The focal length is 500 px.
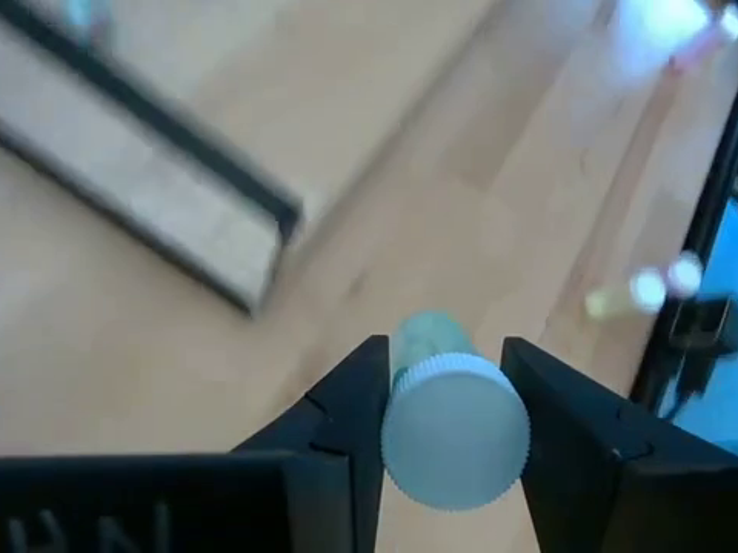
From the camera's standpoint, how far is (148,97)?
139 millimetres

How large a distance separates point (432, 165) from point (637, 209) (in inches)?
8.09

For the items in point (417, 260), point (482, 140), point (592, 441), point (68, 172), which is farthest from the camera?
point (482, 140)

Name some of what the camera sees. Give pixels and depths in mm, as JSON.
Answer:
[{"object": "white cap", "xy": [455, 430], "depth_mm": 83}]

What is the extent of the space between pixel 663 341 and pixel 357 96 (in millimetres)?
316

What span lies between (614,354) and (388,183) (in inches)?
9.01

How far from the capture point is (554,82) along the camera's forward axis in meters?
0.442

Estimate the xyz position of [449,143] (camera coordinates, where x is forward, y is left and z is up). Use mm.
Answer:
(391, -64, 105)

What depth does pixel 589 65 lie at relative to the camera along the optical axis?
463 mm

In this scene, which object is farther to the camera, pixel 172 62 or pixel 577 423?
pixel 172 62

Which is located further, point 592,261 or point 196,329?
point 592,261

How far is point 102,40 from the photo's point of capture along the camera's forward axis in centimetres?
28.2

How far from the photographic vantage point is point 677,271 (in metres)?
0.353

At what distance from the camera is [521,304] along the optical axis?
0.375 meters

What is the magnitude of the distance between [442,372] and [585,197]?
390 mm

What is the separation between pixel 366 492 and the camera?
77 millimetres

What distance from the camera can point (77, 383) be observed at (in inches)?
11.03

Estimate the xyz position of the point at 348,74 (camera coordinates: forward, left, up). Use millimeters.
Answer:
(328, 13, 132)
